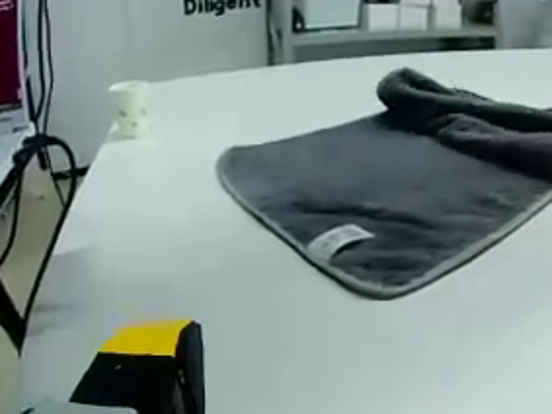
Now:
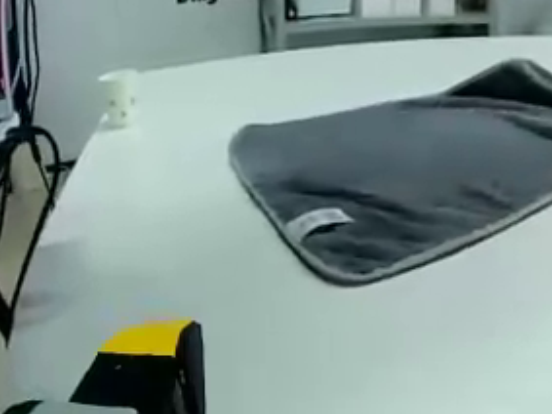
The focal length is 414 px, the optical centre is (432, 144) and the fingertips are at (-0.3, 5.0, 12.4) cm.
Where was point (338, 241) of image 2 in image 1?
[350, 254]
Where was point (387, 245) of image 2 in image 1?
[414, 254]
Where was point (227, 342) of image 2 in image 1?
[237, 351]
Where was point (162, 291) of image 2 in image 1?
[173, 302]
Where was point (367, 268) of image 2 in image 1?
[397, 278]
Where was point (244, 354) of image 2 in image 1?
[255, 363]
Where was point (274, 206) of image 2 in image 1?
[283, 220]
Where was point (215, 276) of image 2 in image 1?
[225, 287]
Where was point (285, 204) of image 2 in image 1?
[295, 218]
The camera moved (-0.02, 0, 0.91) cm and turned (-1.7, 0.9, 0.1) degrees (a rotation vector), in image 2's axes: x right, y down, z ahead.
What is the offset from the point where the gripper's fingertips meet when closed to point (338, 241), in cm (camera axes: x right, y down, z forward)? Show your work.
Same point in image 1: (350, 254)
Lens distortion: small
Without the rotation = (350, 254) rotated by (1.7, -0.9, -0.1) degrees = (344, 241)
Disparity in x = 344 - 338 = 6 px, too small to triangulate
Depth ≈ 30.8 cm
Right of the camera ≈ -7.3 cm
Down from the camera ≈ 7.5 cm
Offset = (right, down, depth) - fingertips = (-7.3, 7.5, 30.8) - (-0.3, 5.0, 12.4) = (-7.0, 2.5, 18.4) cm
Between the fingers? no
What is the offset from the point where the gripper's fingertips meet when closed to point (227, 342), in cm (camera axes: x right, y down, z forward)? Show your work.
Same point in image 1: (237, 351)
Lens distortion: too large to triangulate
Depth ≈ 21.2 cm
Right of the camera ≈ -12.7 cm
Down from the camera ≈ 12.3 cm
Offset = (right, down, depth) - fingertips = (-12.7, 12.3, 21.2) - (-0.3, 5.0, 12.4) = (-12.4, 7.3, 8.8) cm
Between the fingers? no
